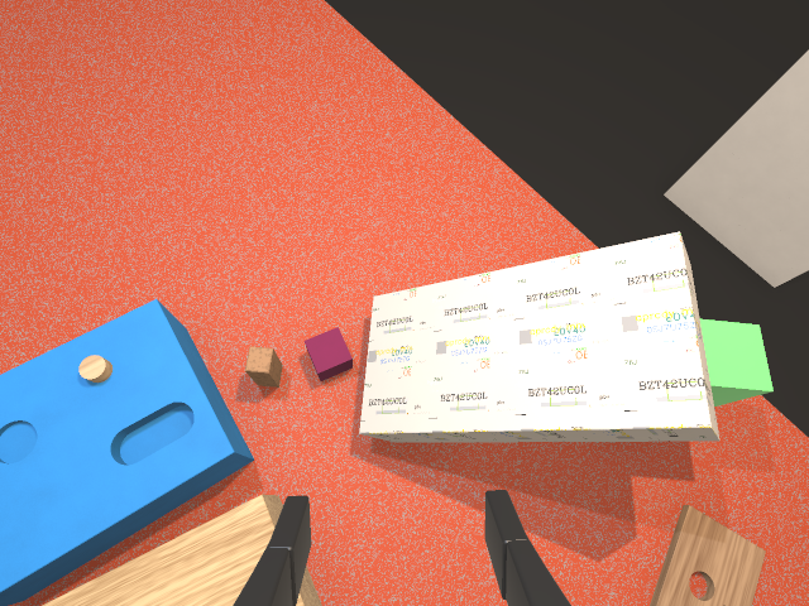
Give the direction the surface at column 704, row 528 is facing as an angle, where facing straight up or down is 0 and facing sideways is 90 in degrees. 0°
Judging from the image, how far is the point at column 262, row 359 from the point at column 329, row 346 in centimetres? 5.5 cm
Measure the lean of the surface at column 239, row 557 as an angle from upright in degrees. 90°
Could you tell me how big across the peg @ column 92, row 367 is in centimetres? 1.7 cm
